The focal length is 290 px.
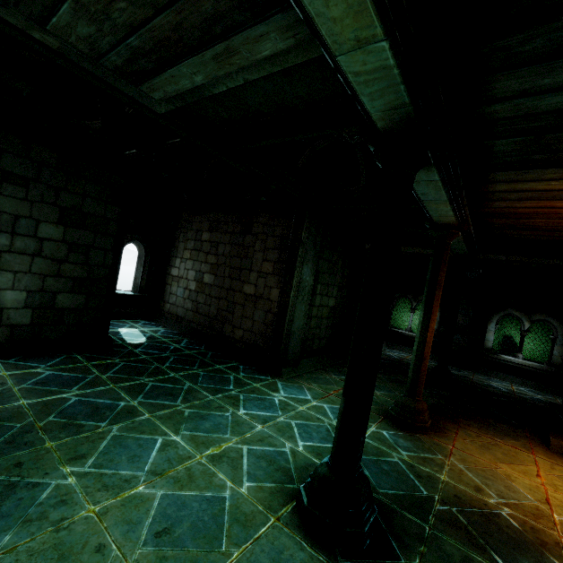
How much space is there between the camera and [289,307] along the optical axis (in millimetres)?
7455

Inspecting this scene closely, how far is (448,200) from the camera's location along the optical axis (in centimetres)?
433

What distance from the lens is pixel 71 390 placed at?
186 inches

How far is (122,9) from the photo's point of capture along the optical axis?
2.34m

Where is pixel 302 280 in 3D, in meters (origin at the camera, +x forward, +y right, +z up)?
(7.54, 0.55, 0.03)

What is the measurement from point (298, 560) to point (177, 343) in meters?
6.76

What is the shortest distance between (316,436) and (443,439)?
2.64 m

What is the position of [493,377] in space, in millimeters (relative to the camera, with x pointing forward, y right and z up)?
(11820, 8733, -3981)

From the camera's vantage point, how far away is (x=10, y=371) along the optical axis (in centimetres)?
499

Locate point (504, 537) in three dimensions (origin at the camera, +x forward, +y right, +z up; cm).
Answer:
(327, 254, -293)

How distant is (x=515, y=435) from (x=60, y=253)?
10556 mm

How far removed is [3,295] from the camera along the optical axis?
545 cm

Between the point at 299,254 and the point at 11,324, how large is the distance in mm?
6241

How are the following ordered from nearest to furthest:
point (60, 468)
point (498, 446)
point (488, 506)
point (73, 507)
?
1. point (73, 507)
2. point (60, 468)
3. point (488, 506)
4. point (498, 446)

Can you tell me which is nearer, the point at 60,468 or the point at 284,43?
the point at 284,43

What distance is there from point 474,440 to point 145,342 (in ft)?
26.7

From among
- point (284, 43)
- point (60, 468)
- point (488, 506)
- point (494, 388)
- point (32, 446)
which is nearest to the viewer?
point (284, 43)

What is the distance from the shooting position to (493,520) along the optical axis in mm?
3514

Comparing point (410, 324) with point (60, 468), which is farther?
point (410, 324)

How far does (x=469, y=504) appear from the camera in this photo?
373 centimetres

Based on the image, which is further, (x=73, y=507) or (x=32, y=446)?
(x=32, y=446)

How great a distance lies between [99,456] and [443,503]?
429 cm

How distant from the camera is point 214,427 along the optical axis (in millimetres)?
4432
